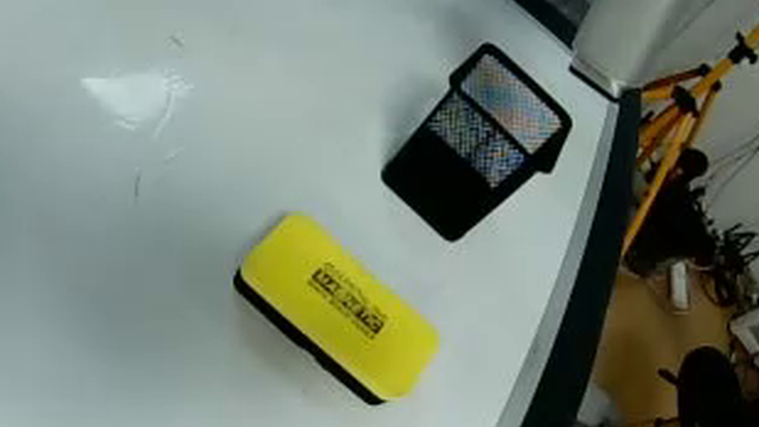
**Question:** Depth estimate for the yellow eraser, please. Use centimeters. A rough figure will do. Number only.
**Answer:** 27

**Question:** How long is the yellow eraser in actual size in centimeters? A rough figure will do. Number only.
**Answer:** 11

